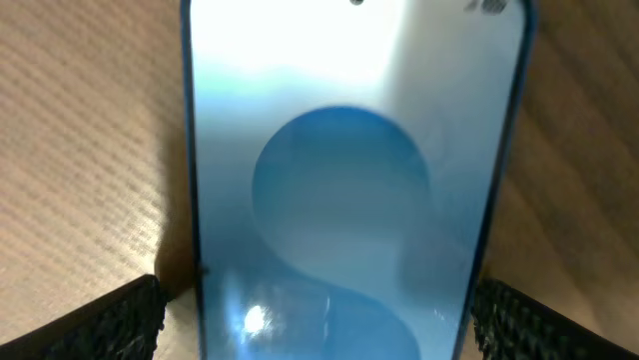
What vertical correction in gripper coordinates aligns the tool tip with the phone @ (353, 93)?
up 56 mm

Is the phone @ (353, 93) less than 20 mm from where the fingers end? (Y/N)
N

